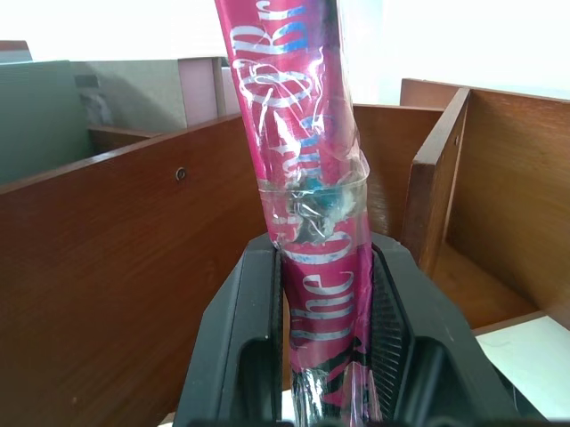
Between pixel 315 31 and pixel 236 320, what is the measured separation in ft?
0.18

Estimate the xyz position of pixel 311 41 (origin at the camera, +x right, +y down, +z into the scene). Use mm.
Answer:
(5, -32, 63)

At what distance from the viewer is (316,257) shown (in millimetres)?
75

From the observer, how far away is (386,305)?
0.07m

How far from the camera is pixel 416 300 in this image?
66 mm

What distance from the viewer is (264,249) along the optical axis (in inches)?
3.18

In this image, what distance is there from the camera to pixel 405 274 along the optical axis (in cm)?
7.2

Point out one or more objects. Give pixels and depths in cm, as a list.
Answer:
- book (298, 169): 7.0 cm

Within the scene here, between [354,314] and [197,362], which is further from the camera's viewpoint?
[354,314]

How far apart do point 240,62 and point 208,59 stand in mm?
155

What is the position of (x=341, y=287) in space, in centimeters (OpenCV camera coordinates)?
(1.3, 1.6, 7.7)

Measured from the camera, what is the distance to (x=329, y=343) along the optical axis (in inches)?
3.22

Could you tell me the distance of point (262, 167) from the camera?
7.4 cm

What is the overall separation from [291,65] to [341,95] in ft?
0.04

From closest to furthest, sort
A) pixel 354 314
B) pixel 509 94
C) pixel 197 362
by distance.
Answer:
pixel 197 362 → pixel 354 314 → pixel 509 94

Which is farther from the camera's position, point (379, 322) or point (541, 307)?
point (541, 307)

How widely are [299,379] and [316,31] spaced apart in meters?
0.08

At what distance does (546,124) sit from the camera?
0.859 ft
